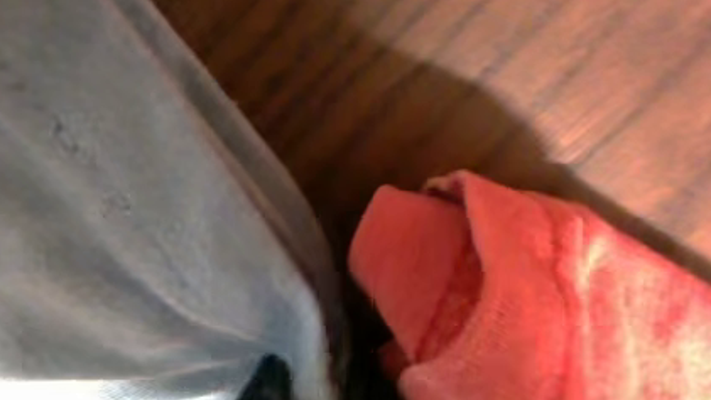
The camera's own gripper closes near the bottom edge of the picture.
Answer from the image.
Q1. Sideways move to line up with the red garment at pixel x=573, y=350, please. Answer in centimetres.
A1. right by 3.8 cm

Q2. How far away does the red garment at pixel x=573, y=350 sit from the point where this was shot in centimetres?
A2. 7.9 cm

